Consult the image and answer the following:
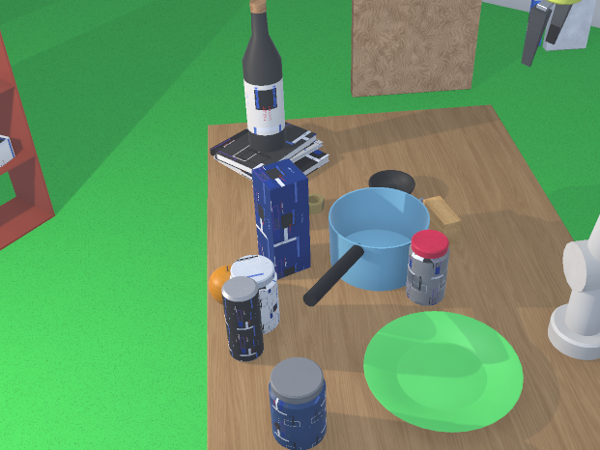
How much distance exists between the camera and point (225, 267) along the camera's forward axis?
121.4 centimetres

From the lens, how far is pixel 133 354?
2049 millimetres

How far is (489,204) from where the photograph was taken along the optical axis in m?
1.43

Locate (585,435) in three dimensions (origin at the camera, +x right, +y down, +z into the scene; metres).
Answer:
(0.390, 0.288, 1.008)

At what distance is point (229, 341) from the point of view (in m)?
1.12

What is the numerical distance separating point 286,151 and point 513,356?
0.65 meters

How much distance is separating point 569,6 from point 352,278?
0.55m

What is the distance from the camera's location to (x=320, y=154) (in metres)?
1.56

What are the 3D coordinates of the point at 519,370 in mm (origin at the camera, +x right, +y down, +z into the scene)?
(319, 211, 1078)

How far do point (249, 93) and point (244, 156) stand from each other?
133mm

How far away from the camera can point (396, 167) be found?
1.54 metres

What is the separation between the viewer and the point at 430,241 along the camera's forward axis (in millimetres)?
1163

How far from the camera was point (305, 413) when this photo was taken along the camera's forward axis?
954mm

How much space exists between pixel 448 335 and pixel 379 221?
28.8 cm

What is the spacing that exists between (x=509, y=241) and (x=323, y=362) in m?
0.44

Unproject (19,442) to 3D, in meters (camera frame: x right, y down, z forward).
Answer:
(-0.683, 0.531, 1.835)

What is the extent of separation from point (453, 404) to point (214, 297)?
1.348 feet

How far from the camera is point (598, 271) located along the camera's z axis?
101.7 cm
